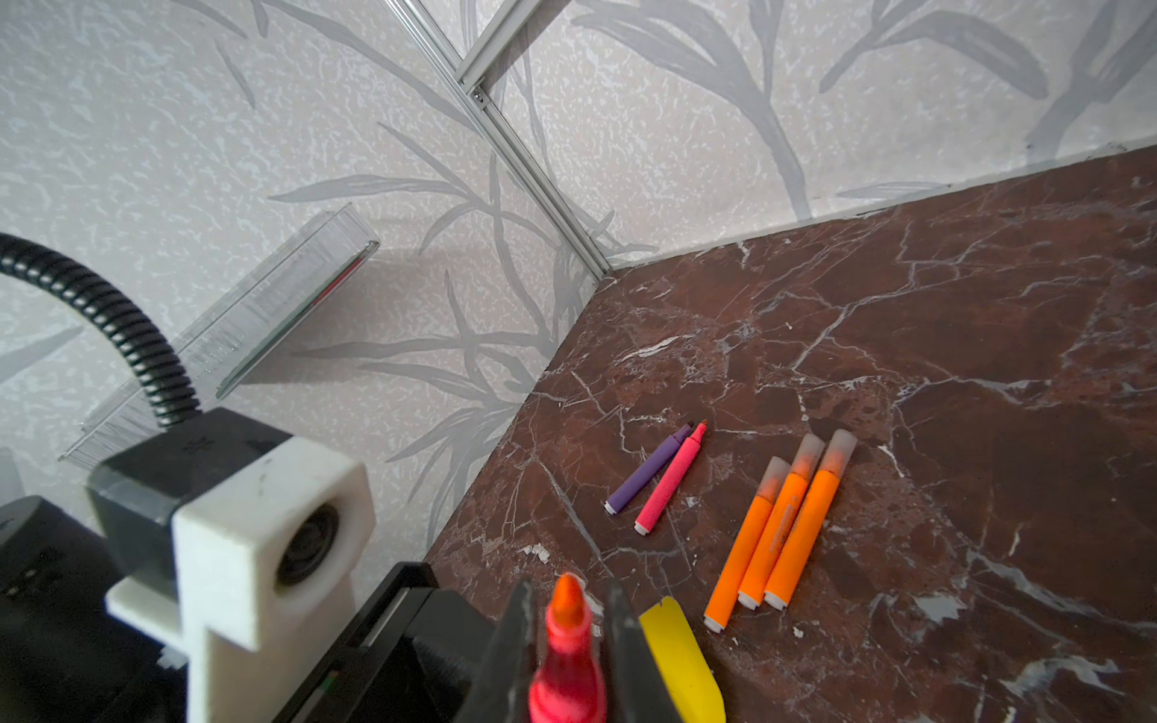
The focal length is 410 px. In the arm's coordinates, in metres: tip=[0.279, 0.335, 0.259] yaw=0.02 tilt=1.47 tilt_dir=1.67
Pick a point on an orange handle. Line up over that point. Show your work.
Orange handle: pixel (721, 606)
Where the gripper would land: below the picture
Gap right in the picture ≈ -0.038 m
Gap up in the picture ≈ 0.101 m
Picture right, in the arm's axes = (cos(yaw), sin(yaw)) = (cos(0.02), sin(0.02)) = (1.000, 0.020)
Picture up, in the arm's axes = (-sin(yaw), cos(yaw)) = (-0.020, 1.000)
Move = gap right × picture right + gap up × picture up = -0.038 × (1.000, 0.020) + 0.101 × (-0.020, 1.000) = (-0.040, 0.100) m
Target = tip + move = (0.279, 0.335) + (-0.040, 0.100) = (0.239, 0.435) m
Distance to move = √((-0.040)² + 0.100²) = 0.108 m
Lined up before the move (within 0.02 m)? 0.108 ≥ 0.02, so no
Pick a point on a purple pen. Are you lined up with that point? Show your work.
Purple pen: pixel (669, 447)
Where the gripper would land: below the picture
Gap right in the picture ≈ -0.041 m
Gap up in the picture ≈ 0.250 m
Picture right, in the arm's axes = (cos(yaw), sin(yaw)) = (cos(0.02), sin(0.02)) = (1.000, 0.020)
Picture up, in the arm's axes = (-sin(yaw), cos(yaw)) = (-0.020, 1.000)
Move = gap right × picture right + gap up × picture up = -0.041 × (1.000, 0.020) + 0.250 × (-0.020, 1.000) = (-0.046, 0.249) m
Target = tip + move = (0.279, 0.335) + (-0.046, 0.249) = (0.233, 0.584) m
Distance to move = √((-0.046)² + 0.249²) = 0.253 m
Lined up (within 0.02 m)? 0.253 ≥ 0.02, so no
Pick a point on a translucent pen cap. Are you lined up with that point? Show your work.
Translucent pen cap: pixel (841, 445)
Where the gripper would land: below the picture
Gap right in the picture ≈ 0.087 m
Gap up in the picture ≈ 0.171 m
Picture right, in the arm's axes = (cos(yaw), sin(yaw)) = (cos(0.02), sin(0.02)) = (1.000, 0.020)
Picture up, in the arm's axes = (-sin(yaw), cos(yaw)) = (-0.020, 1.000)
Move = gap right × picture right + gap up × picture up = 0.087 × (1.000, 0.020) + 0.171 × (-0.020, 1.000) = (0.084, 0.173) m
Target = tip + move = (0.279, 0.335) + (0.084, 0.173) = (0.363, 0.508) m
Distance to move = √(0.084² + 0.173²) = 0.192 m
Lined up (within 0.02 m)? 0.192 ≥ 0.02, so no
